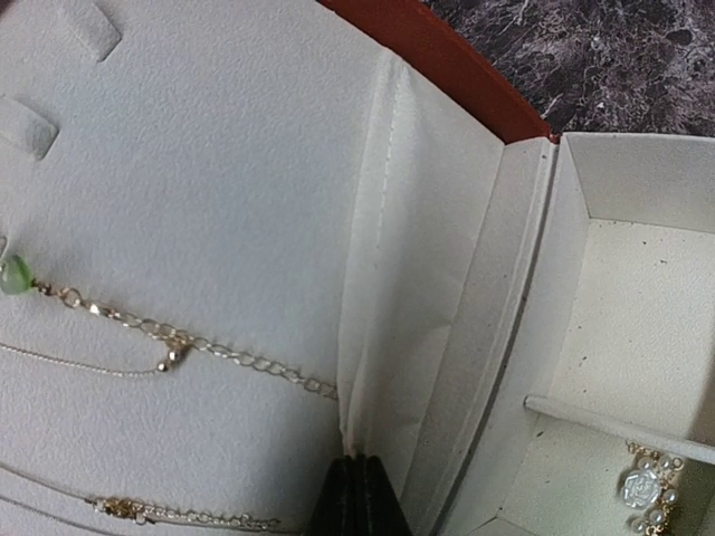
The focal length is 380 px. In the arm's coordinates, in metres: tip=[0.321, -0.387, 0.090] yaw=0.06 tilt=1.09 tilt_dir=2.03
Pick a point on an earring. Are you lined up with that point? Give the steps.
Earring: pixel (646, 491)
Spot straight below the gripper: (462, 466)
Gap right in the picture ≈ 0.074 m
Gap up in the picture ≈ -0.023 m
Picture right, in the arm's axes = (cos(yaw), sin(yaw)) = (cos(0.06), sin(0.06)) = (0.998, 0.060)
Picture up, in the arm's axes = (-sin(yaw), cos(yaw)) = (-0.060, 0.998)
Move = gap right * picture right + gap up * picture up = 0.074 * (0.998, 0.060) + (-0.023) * (-0.060, 0.998) = (0.075, -0.019) m
Target = tip + move = (0.321, -0.387) + (0.075, -0.019) = (0.396, -0.406) m
Distance to move = sqrt(0.075^2 + (-0.019)^2) = 0.077 m
Lined up (within 0.02 m)? 0.077 >= 0.02, so no
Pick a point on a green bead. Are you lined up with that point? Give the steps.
Green bead: pixel (16, 275)
Spot straight below the gripper: (462, 466)
Gap right in the picture ≈ -0.019 m
Gap up in the picture ≈ 0.028 m
Picture right, in the arm's axes = (cos(yaw), sin(yaw)) = (cos(0.06), sin(0.06)) = (0.998, 0.060)
Picture up, in the arm's axes = (-sin(yaw), cos(yaw)) = (-0.060, 0.998)
Move = gap right * picture right + gap up * picture up = -0.019 * (0.998, 0.060) + 0.028 * (-0.060, 0.998) = (-0.021, 0.027) m
Target = tip + move = (0.321, -0.387) + (-0.021, 0.027) = (0.300, -0.360) m
Distance to move = sqrt((-0.021)^2 + 0.027^2) = 0.034 m
Lined up (within 0.02 m)? 0.034 >= 0.02, so no
